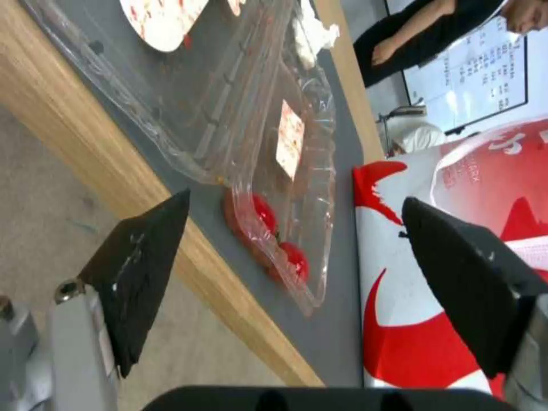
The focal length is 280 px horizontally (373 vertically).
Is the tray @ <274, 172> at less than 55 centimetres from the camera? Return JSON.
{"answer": true}
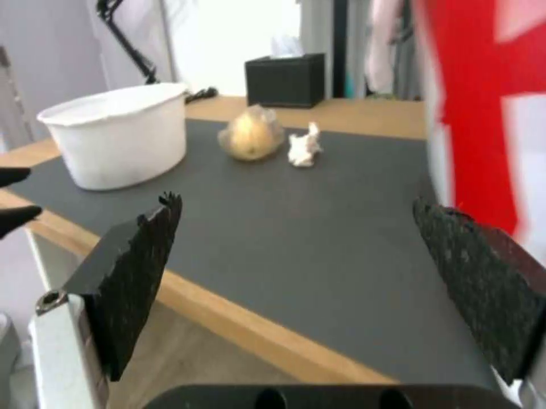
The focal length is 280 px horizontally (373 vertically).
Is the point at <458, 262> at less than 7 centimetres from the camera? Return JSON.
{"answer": false}
